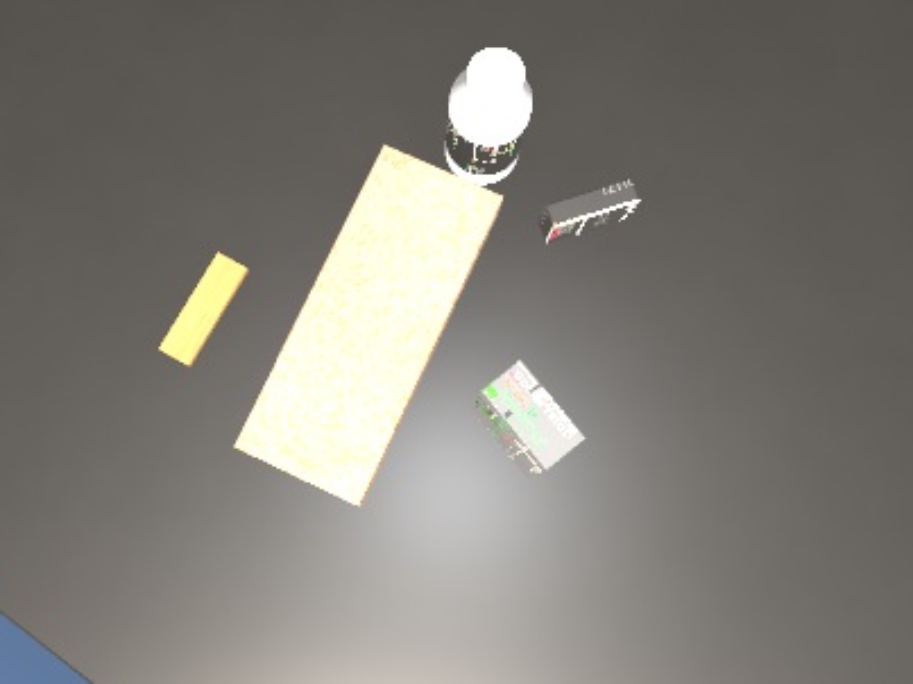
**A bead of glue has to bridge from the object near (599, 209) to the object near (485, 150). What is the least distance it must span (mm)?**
About 35 mm.

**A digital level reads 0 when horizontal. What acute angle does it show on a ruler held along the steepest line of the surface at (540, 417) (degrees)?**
About 0°.

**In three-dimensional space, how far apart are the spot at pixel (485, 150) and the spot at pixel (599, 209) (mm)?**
About 75 mm.

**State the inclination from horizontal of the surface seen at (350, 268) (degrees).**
About 0°.

